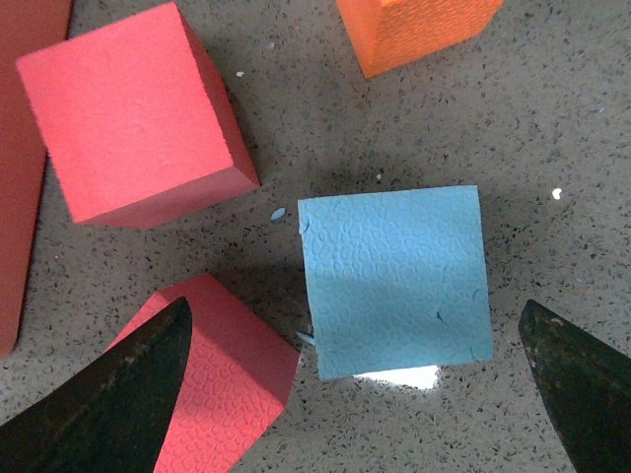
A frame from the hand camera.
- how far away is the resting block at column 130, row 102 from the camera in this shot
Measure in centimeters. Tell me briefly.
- Depth: 12.8 centimetres.
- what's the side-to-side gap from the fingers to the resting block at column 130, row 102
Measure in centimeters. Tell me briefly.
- Approximately 6.9 centimetres to the left.
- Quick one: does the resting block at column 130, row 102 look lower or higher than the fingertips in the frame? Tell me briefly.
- In the frame, the resting block at column 130, row 102 appears higher than the fingertips.
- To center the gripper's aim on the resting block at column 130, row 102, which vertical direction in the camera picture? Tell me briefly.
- Move the hand up.
